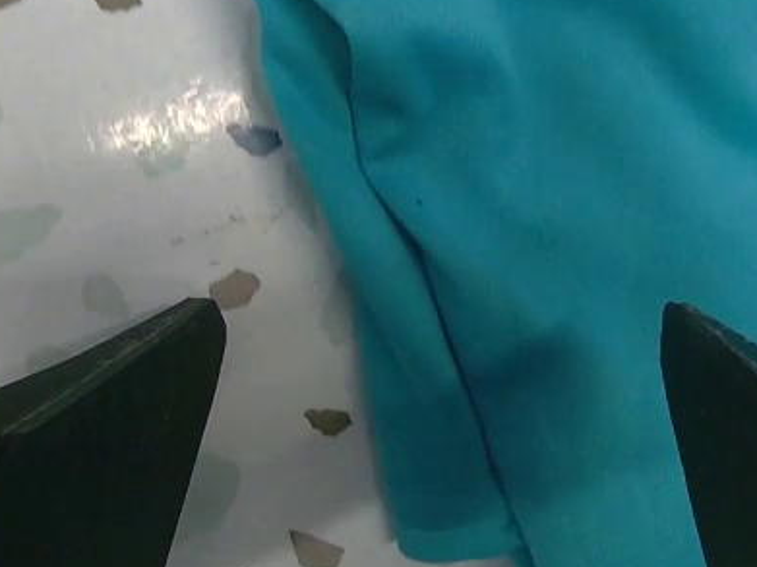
Query: whats the distance gripper tips -> the teal t-shirt at (721, 57)
(A) 0.180 m
(B) 0.045 m
(C) 0.090 m
Result: C
